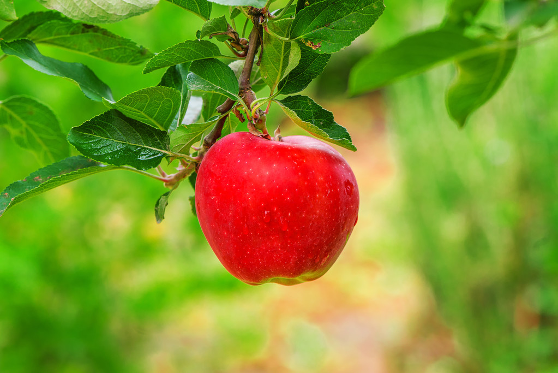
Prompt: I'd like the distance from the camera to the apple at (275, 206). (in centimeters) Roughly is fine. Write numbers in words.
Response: thirty-six centimetres

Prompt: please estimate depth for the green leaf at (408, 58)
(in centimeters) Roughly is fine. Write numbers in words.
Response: forty-three centimetres

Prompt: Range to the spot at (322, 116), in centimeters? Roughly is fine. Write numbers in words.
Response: thirty-six centimetres

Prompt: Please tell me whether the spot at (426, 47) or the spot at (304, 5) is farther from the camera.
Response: the spot at (426, 47)

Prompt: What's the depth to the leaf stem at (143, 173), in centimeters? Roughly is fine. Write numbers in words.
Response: thirty-nine centimetres

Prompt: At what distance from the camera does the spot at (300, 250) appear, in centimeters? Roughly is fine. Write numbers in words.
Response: thirty-seven centimetres

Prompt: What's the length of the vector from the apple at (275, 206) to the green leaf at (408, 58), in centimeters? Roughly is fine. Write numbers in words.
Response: thirteen centimetres

